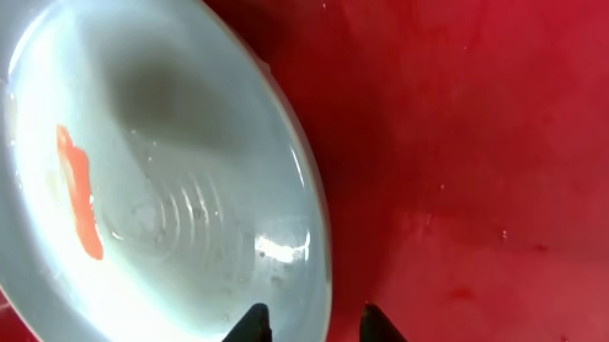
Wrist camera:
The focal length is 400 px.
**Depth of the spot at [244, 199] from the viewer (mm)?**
around 134 millimetres

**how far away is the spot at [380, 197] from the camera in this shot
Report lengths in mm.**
around 116 millimetres

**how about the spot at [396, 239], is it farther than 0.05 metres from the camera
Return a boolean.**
true

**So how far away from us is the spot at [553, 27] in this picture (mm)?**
around 87 millimetres

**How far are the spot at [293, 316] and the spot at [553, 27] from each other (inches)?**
around 4.4 inches

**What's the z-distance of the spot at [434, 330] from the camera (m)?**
around 0.121 metres

